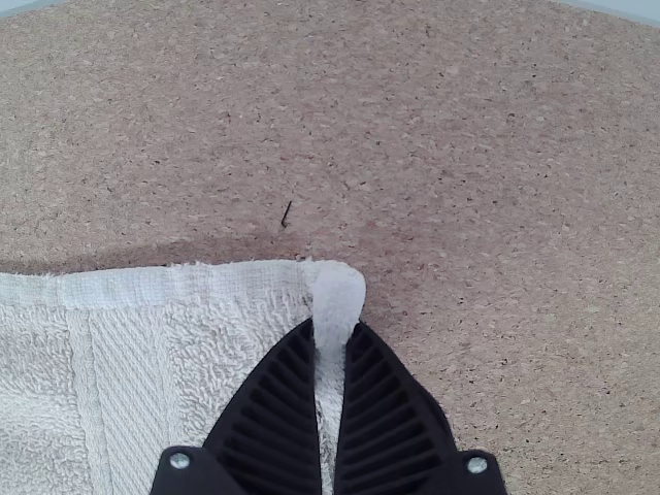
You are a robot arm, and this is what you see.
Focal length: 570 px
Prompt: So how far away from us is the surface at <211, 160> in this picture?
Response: 124 millimetres

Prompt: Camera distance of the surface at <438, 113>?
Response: 121 millimetres

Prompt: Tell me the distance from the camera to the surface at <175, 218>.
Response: 125 millimetres

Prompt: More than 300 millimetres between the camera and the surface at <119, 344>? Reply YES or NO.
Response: NO

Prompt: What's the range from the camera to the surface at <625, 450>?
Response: 123 millimetres

